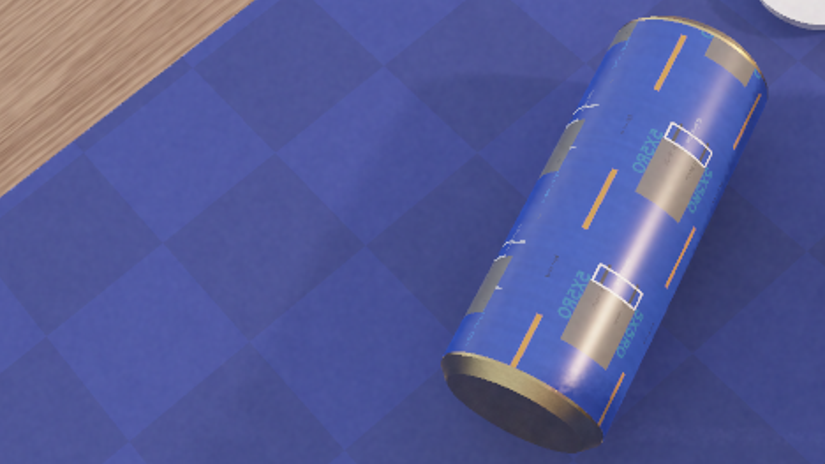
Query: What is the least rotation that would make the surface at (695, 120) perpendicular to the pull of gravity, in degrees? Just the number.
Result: 31
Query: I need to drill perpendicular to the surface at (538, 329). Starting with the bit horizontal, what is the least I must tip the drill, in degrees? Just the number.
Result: 88
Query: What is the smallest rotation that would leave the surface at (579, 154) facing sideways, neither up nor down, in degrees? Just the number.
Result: 58
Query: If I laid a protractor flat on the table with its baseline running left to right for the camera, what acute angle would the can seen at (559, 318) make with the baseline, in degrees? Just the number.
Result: 62
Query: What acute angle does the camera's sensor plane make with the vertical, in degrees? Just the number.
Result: 63
